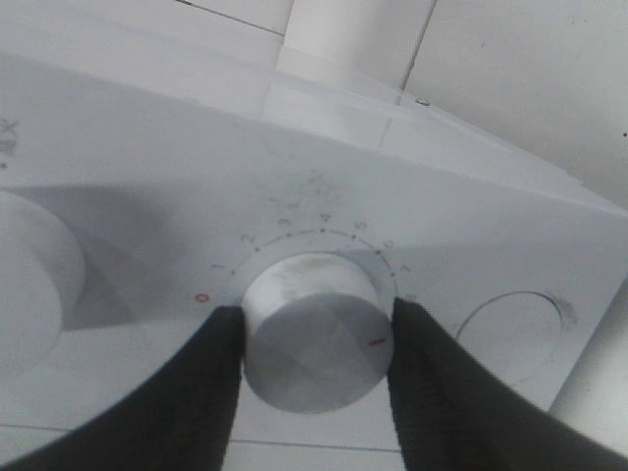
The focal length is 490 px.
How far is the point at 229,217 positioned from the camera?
0.116 metres

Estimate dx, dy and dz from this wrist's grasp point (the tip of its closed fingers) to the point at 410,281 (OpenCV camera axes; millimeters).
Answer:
(26, -14, 13)

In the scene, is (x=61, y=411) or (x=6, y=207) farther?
(x=61, y=411)

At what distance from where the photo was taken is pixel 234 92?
12.8 centimetres

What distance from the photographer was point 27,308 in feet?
0.321

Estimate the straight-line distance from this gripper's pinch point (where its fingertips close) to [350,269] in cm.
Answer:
2.0

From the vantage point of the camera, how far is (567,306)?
5.87 inches

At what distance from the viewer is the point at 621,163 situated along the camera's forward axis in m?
0.181

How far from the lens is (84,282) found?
0.113 metres

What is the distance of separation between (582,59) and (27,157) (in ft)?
0.698

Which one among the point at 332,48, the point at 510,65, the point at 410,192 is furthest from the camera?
the point at 332,48

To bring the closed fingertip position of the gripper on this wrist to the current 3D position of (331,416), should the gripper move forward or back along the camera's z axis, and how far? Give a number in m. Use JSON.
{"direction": "forward", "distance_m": 0.029}

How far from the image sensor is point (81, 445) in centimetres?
6.4

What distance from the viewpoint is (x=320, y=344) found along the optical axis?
112mm

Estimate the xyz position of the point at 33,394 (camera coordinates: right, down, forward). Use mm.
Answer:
(-71, 46, 126)

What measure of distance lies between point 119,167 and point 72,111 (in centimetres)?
1.4

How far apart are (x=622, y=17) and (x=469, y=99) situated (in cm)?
9.8

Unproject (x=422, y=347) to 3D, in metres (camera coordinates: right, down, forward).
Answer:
(0.021, 0.025, 0.095)

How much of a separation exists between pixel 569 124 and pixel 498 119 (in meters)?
0.050

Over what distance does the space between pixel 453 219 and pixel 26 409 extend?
4.79 inches

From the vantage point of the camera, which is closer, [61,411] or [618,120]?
[61,411]

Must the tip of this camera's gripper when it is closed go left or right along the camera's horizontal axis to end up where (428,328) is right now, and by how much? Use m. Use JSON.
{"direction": "right", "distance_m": 0.024}

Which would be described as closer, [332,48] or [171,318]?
[171,318]

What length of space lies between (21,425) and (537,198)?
15.0cm

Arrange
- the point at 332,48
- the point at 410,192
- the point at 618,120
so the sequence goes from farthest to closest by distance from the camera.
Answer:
the point at 332,48
the point at 618,120
the point at 410,192

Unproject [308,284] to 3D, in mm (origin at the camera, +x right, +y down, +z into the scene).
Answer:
(-1, 15, 111)

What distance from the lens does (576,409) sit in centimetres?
17.6
